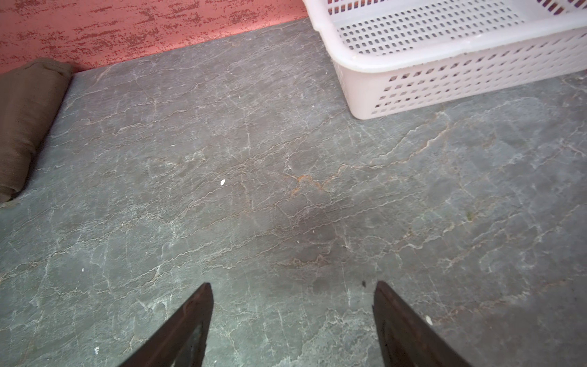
Input: Is the spot at (54, 22) out past 70 centimeters from the camera? Write 1 for yes and 0 for no.
Output: 0
Input: Is the spot at (80, 72) out past 30 centimeters from the camera? Write 1 for yes and 0 for no.
Output: 1
Input: Is the spot at (326, 144) out past 60 centimeters from the camera? Write 1 for yes and 0 for no.
Output: 0
Input: Is the spot at (104, 112) out past 20 centimeters from the camera? Write 1 for yes and 0 for no.
Output: 1
Input: Is the spot at (321, 317) out past 13 centimeters from the camera? Write 1 for yes and 0 for no.
Output: 1
Input: Is the spot at (484, 299) out past 10 centimeters from the camera? Write 1 for yes and 0 for no.
Output: 1
